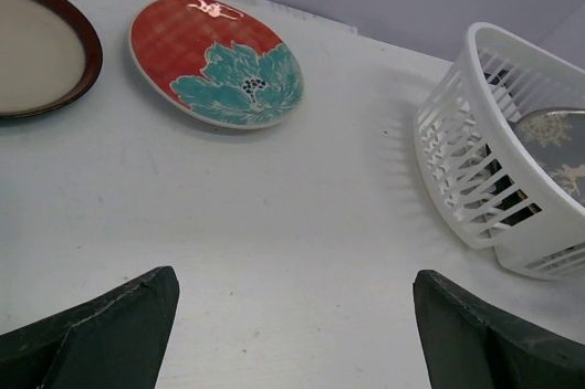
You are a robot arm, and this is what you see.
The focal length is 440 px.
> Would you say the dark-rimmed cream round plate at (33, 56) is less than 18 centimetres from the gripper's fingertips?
no
